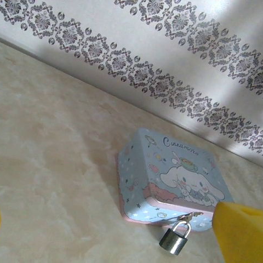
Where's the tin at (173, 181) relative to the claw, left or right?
With respect to the fingers, the tin at (173, 181) is located on the right.
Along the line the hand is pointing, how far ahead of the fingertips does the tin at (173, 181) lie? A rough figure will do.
In the gripper's forward direction, the gap from the tips to the tin at (173, 181) measures 7 in.
